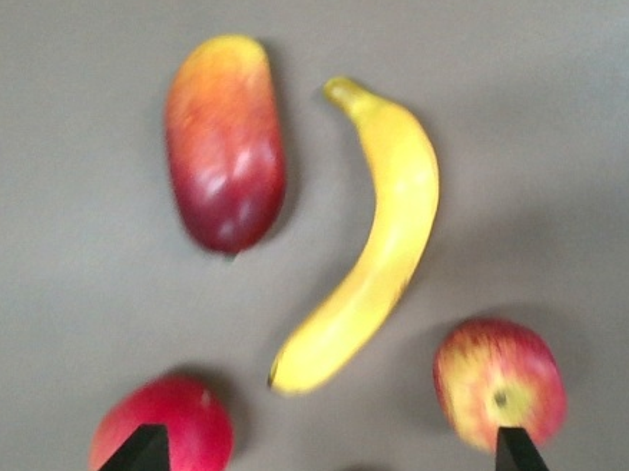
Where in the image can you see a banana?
(370, 255)
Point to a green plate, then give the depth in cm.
not in this picture
